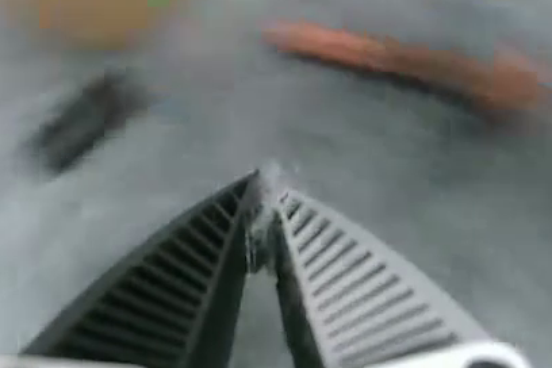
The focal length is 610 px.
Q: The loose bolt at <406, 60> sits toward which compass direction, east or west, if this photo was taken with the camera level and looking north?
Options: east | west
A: east
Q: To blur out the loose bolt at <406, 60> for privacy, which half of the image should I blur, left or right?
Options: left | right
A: right
